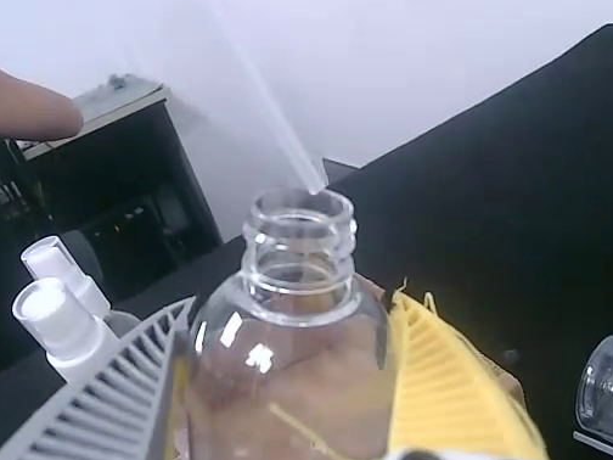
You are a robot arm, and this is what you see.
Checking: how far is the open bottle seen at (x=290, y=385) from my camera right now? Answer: About 10.6 cm.
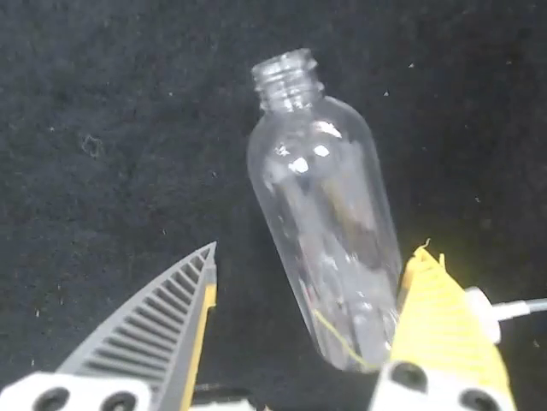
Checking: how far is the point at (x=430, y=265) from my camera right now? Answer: About 11.9 cm.
